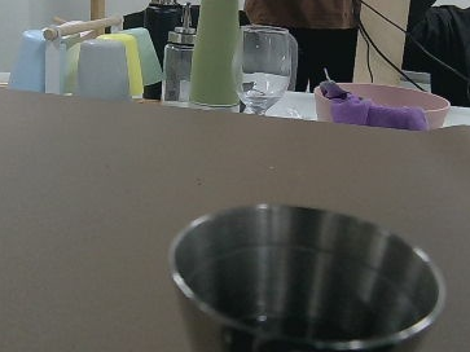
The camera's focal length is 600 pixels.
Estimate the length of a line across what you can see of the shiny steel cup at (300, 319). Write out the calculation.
Physical span: about 4.1 cm
Endpoints: (184, 319), (435, 319)
Span in the image = 435 - 184 = 251 px
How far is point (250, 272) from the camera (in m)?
0.129
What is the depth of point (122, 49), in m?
0.793
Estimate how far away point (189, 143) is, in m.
0.570
